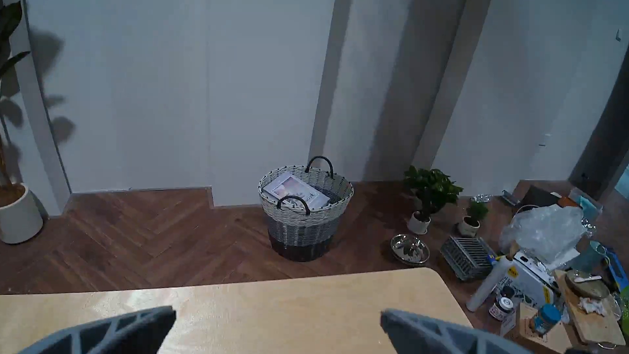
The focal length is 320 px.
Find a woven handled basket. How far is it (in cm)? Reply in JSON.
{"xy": [302, 231], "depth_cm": 131.4}
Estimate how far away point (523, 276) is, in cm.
130.3
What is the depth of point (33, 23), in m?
1.133
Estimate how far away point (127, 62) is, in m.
1.344
